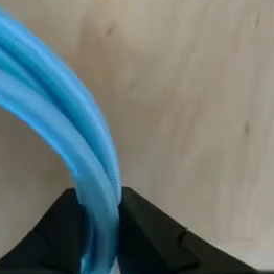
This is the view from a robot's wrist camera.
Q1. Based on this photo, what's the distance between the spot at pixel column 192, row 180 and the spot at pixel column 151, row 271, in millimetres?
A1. About 76 millimetres apart.

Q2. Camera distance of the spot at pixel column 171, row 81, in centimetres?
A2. About 12.2 centimetres.

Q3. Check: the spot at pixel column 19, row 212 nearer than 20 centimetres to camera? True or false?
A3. true

